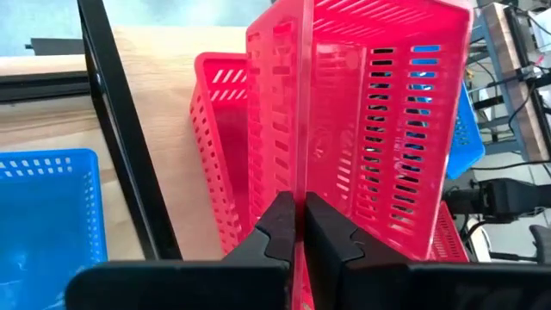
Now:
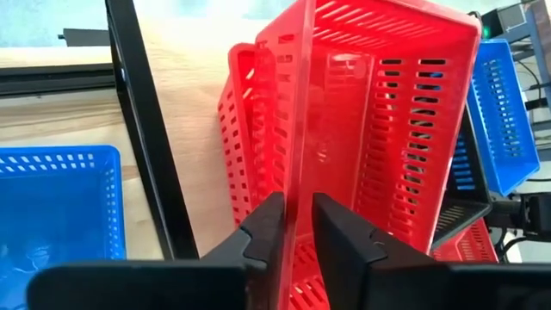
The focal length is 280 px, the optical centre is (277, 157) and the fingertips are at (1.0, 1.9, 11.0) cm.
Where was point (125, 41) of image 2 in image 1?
[100, 48]
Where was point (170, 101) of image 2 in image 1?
[145, 102]
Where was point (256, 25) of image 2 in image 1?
[224, 32]
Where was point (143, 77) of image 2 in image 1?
[118, 80]
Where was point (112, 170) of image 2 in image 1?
[90, 173]
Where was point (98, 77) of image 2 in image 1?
[72, 85]
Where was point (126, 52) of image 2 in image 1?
[101, 59]
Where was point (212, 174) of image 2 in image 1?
[187, 169]
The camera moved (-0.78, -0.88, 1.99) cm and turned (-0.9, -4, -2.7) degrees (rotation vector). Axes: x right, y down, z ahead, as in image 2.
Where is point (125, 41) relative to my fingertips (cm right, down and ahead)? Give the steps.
Match in image 1: (100, 48)
Lens distortion: small
With the camera's turn undone = (100, 48) rotated by (0.9, 4, 2.7) degrees = (130, 40)
Shift in x = 130 - 125 = 5 px, too small to triangulate
Depth by eye ~ 13.4 cm
Right of the camera = (x - centre x) * depth / focal length = (125 - 277) * 13.4 / 280 = -7.3 cm
Down from the camera = (y - centre y) * depth / focal length = (41 - 157) * 13.4 / 280 = -5.6 cm
Offset = (right, down, depth) - fingertips = (-7.3, -5.6, 13.4) - (1.0, 1.9, 11.0) = (-8.3, -7.5, 2.4) cm
Between the fingers? no
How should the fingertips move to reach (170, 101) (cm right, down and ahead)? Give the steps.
Match in image 1: (145, 102)
Lens distortion: small
With the camera's turn undone = (145, 102) rotated by (0.9, 4, 2.7) degrees = (171, 94)
Shift in y = 94 - 101 = -7 px, too small to triangulate
Depth by eye ~ 17.1 cm
Right of the camera = (x - centre x) * depth / focal length = (170 - 277) * 17.1 / 280 = -6.5 cm
Down from the camera = (y - centre y) * depth / focal length = (101 - 157) * 17.1 / 280 = -3.4 cm
Offset = (right, down, depth) - fingertips = (-6.5, -3.4, 17.1) - (1.0, 1.9, 11.0) = (-7.5, -5.3, 6.1) cm
Between the fingers? no
